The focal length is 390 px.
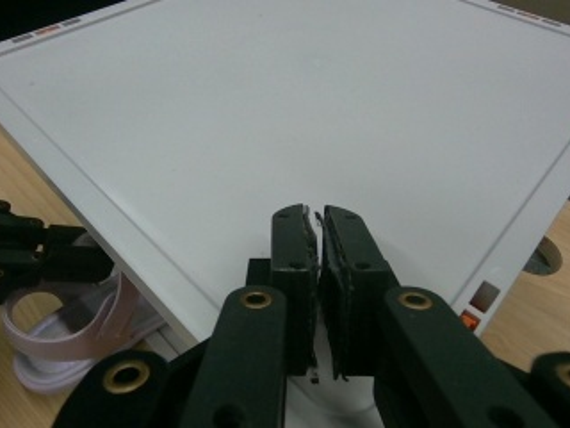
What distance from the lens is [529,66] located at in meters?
0.187

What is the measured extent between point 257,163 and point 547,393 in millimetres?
108

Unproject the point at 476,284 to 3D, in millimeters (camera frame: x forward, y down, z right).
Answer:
(106, 19, 52)

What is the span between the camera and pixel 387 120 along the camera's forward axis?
157mm

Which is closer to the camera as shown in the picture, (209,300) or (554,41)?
(209,300)

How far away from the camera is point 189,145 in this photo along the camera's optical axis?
0.477 ft

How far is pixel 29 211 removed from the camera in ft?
1.119

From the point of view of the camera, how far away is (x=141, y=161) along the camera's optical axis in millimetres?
139

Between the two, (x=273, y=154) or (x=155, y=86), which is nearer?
(x=273, y=154)

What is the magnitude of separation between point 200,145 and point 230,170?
19 millimetres

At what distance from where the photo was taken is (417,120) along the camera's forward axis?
0.517 ft

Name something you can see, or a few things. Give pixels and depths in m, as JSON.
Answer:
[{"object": "white top tray", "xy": [305, 98], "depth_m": 0.167}]

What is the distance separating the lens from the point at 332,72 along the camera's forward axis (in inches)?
7.14

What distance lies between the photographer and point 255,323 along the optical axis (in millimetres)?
61

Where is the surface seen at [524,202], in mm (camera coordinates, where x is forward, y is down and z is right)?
(128, -4, 79)

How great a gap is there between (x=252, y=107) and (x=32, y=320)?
23.6 cm

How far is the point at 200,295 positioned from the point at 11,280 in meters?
0.153

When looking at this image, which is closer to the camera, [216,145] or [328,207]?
[328,207]
